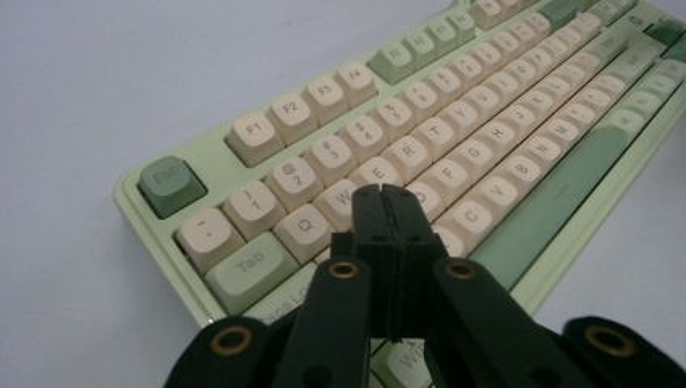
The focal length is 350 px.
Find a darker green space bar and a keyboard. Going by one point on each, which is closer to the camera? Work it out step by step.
Darker green space bar: at (508, 251), depth: about 13.1 cm
Keyboard: at (505, 112), depth: about 17.3 cm
Compare the depths: 13.1 < 17.3
Closer: darker green space bar
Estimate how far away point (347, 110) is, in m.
0.16
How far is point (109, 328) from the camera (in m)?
0.13
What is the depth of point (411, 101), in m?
0.16
